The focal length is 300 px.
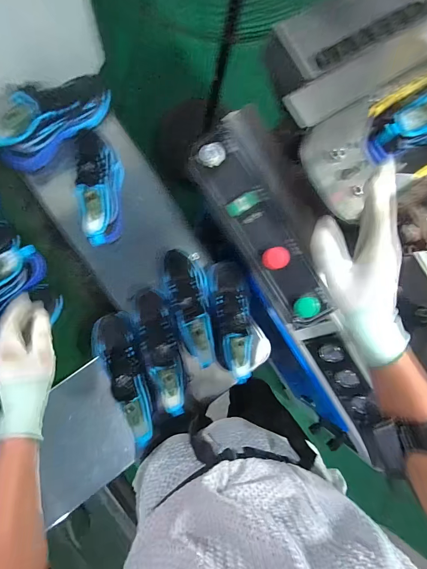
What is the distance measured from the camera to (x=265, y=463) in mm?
433

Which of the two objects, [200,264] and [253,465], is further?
[200,264]

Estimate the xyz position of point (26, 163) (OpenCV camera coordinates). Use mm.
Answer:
(-400, -258, 644)

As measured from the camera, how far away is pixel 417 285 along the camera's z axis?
68.8 centimetres

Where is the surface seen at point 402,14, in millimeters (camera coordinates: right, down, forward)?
(324, -463, 516)

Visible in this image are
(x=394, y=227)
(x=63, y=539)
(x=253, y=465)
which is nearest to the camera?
(x=394, y=227)

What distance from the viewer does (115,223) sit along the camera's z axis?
657mm

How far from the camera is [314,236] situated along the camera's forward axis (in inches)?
12.99

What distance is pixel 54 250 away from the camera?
2.206 ft

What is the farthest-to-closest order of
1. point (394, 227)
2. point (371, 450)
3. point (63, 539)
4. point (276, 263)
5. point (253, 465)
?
point (63, 539) > point (371, 450) > point (276, 263) > point (253, 465) > point (394, 227)

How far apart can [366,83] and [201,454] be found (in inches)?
25.63

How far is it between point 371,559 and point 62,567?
1.191 metres

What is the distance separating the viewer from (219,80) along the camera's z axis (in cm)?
99.1

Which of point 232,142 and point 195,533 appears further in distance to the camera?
point 232,142

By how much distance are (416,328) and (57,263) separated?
871mm

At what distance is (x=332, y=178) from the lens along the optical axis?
467mm

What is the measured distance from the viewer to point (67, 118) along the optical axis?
0.619 meters

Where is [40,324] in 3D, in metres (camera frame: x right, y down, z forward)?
(-0.247, 0.058, 0.429)

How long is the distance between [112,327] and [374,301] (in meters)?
0.502

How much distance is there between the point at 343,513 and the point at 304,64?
2.115 ft

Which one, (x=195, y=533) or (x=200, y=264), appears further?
(x=200, y=264)

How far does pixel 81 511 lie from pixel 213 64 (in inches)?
61.45

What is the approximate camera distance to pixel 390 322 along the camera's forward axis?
0.320m
